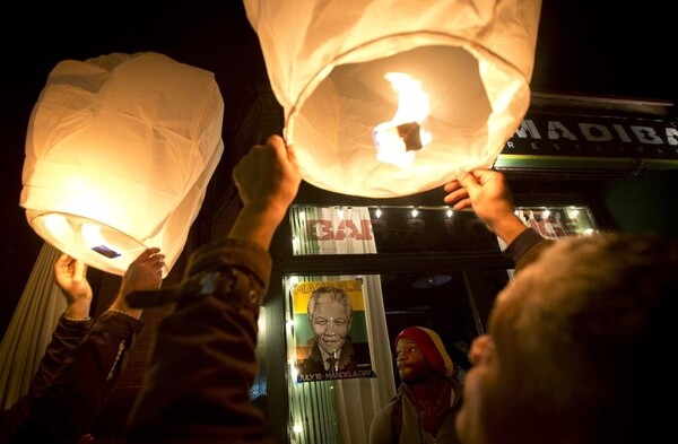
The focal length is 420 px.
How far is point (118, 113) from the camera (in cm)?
142.2
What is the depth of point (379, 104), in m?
1.43
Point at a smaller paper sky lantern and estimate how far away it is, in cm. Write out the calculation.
Position in the image: (121, 156)
Edge pixels: (71, 253), (171, 59)
Span in pixels = √((171 − 71)² + (253 − 59)²) = 218 px
Real span ≈ 75.0 cm
Depth = focal length × real span / span in pixels = 420 × 75.0 / 218 = 144.5 cm
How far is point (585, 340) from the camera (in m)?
0.71
